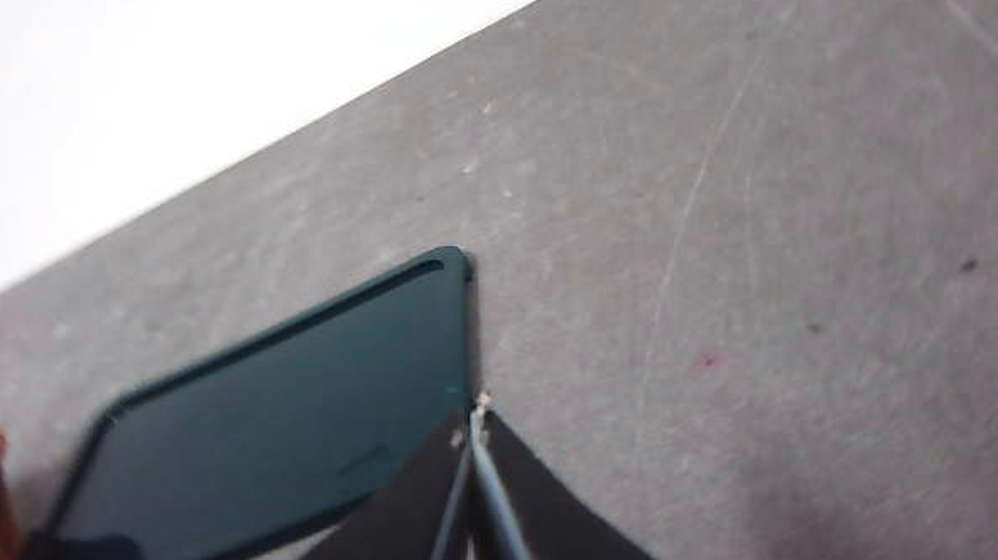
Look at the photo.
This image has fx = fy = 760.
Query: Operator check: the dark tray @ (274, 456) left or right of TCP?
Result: Left.
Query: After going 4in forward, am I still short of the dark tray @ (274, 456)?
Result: Yes.
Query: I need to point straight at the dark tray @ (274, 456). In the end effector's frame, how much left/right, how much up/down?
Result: Left by 3.6in, then down by 5.3in.
